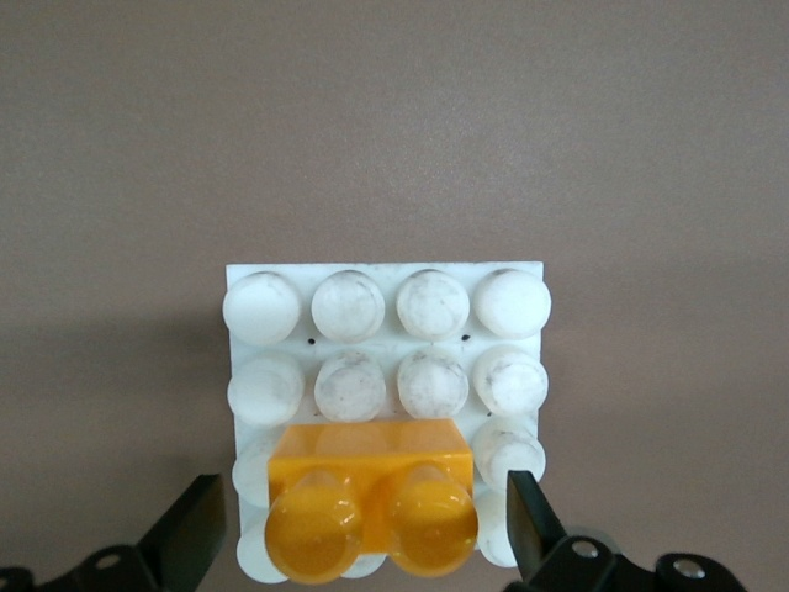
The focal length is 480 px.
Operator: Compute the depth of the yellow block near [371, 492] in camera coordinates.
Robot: 14.9cm
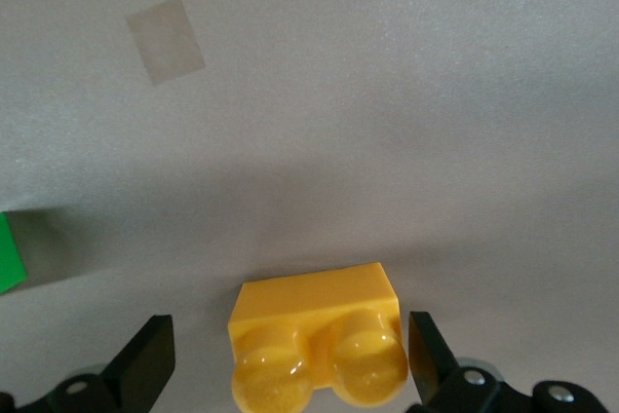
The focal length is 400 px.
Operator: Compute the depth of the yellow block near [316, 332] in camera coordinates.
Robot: 14.2cm
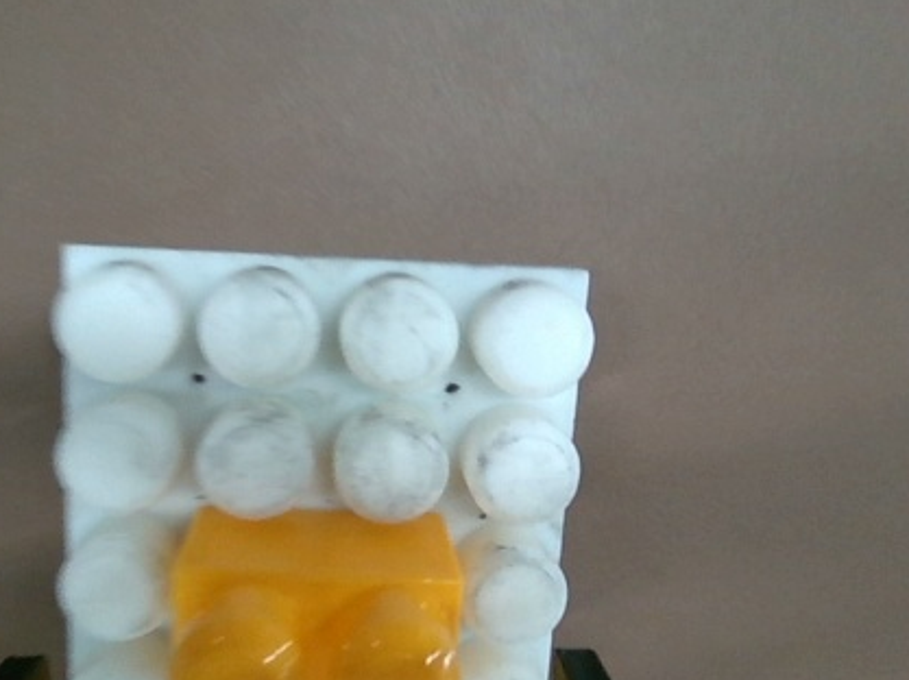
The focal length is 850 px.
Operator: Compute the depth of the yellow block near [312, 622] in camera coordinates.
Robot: 15.6cm
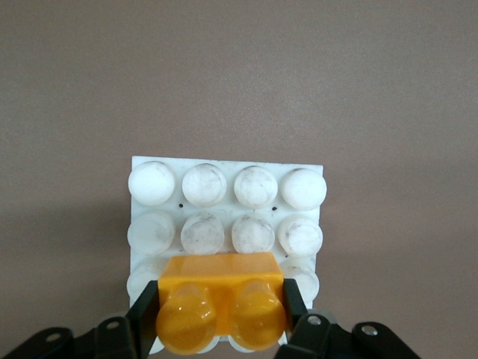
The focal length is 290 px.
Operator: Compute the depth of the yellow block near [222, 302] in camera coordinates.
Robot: 14.6cm
